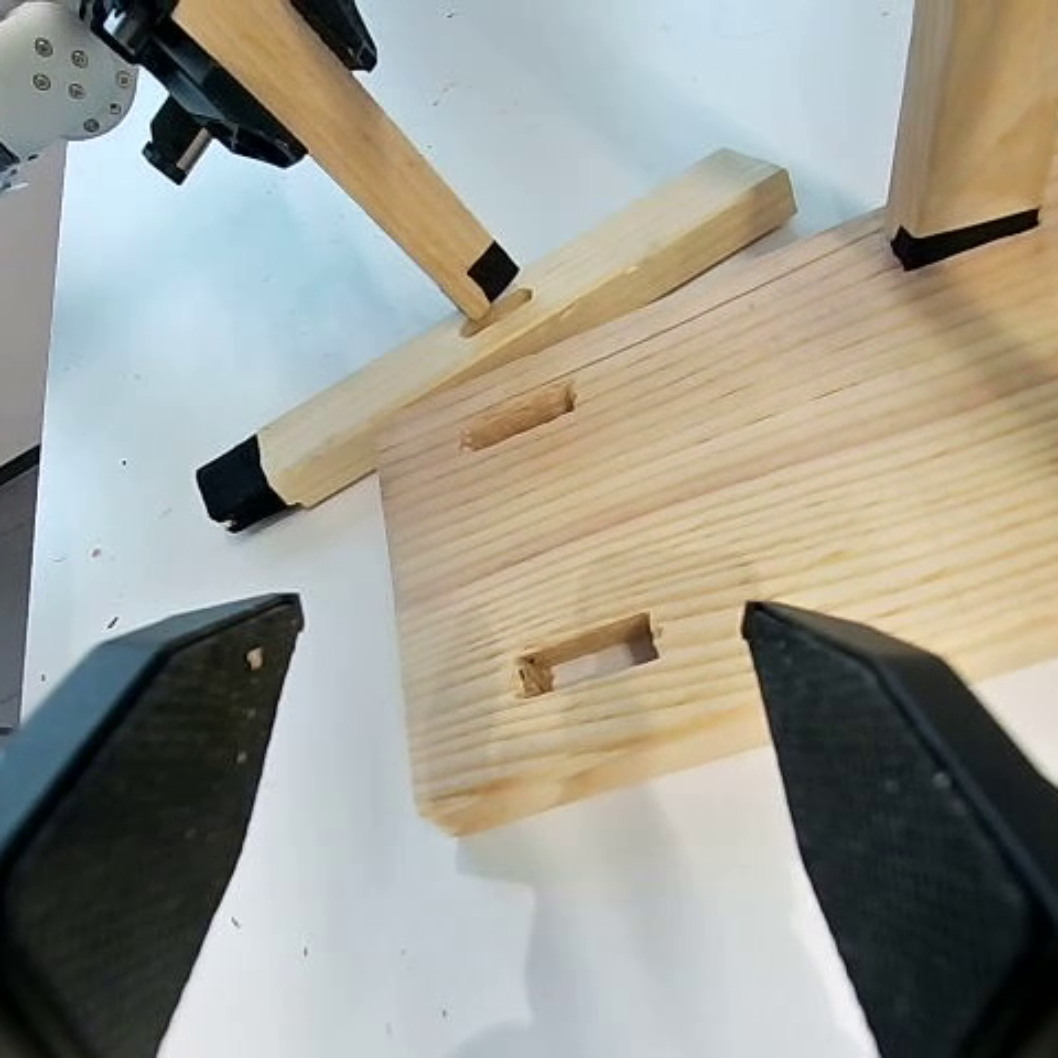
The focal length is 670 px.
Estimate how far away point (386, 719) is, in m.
0.206
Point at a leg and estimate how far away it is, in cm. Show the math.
Position in the image: (992, 65)
Edge pixels: (902, 120), (1057, 142)
Apparent size = √((1057 − 902)² + (142 − 120)²) = 157 px
Real size ≈ 3.7 cm
Depth = focal length × real size / apparent size = 670 × 3.7 / 157 = 15.8 cm
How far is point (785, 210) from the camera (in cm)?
23.4
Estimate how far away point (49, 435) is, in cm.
32.6
